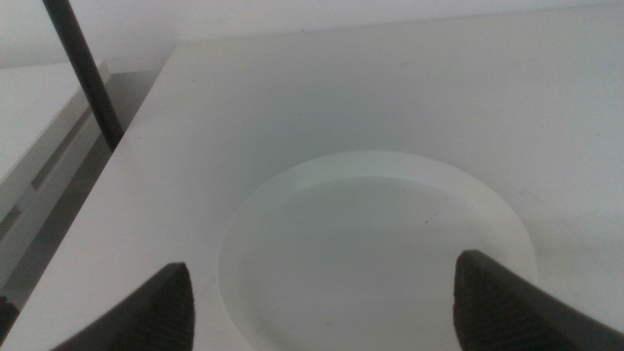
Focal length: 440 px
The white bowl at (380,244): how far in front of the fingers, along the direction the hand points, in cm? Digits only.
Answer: 15
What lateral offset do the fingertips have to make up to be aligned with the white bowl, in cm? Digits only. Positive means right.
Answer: 4
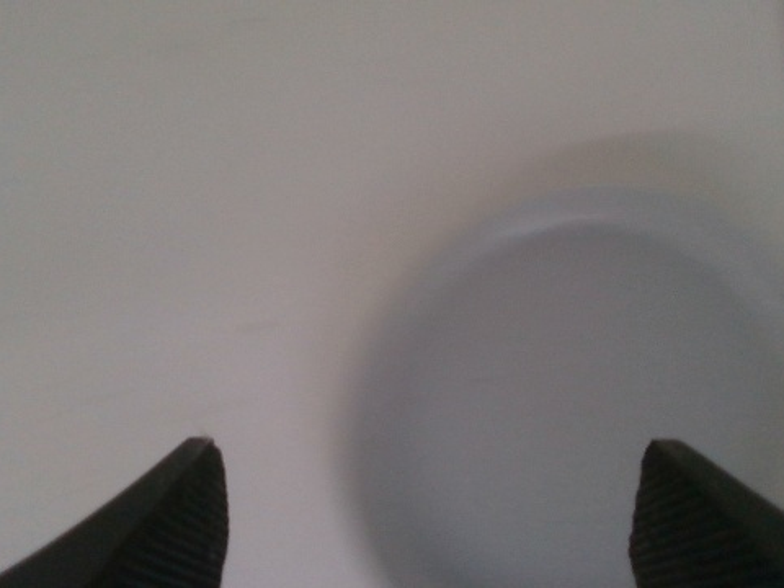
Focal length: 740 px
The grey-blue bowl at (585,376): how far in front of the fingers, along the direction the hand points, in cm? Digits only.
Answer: 17
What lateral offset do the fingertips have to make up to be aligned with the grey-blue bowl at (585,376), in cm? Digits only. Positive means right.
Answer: 7
